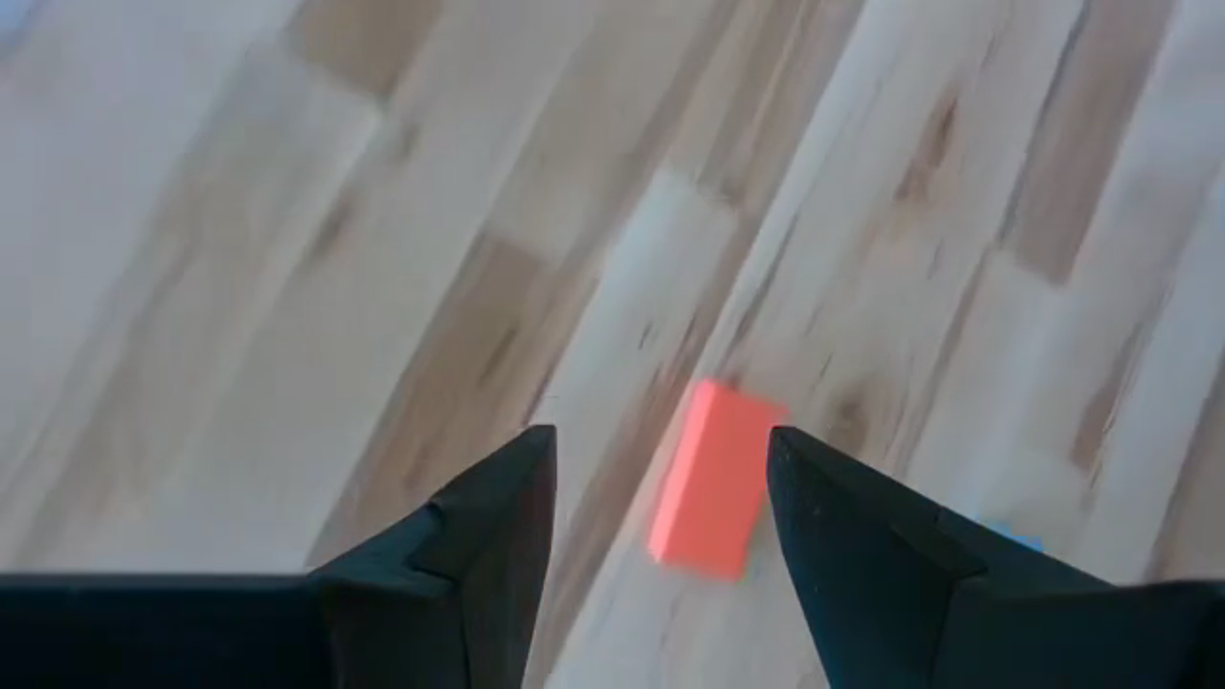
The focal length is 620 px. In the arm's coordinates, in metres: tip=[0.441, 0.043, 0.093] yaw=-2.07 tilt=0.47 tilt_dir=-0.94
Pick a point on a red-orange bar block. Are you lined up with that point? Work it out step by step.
Red-orange bar block: at (712, 498)
Spot straight below the gripper: (585, 429)
Gap right in the image: about 0.041 m
Gap up in the image: about -0.022 m
Image right, in the arm's axes = (cos(yaw), sin(yaw)) = (cos(-2.07), sin(-2.07)) = (-0.479, -0.878)
Image up, in the arm's axes = (-sin(yaw), cos(yaw)) = (0.878, -0.479)
Move = gap right * image right + gap up * image up = 0.041 * (-0.479, -0.878) + (-0.022) * (0.878, -0.479) = (-0.039, -0.025) m
Target = tip + move = (0.441, 0.043) + (-0.039, -0.025) = (0.402, 0.018) m
Length of the move = sqrt((-0.039)^2 + (-0.025)^2) = 0.046 m
Lined up (within 0.02 m)? 0.046 >= 0.02, so no
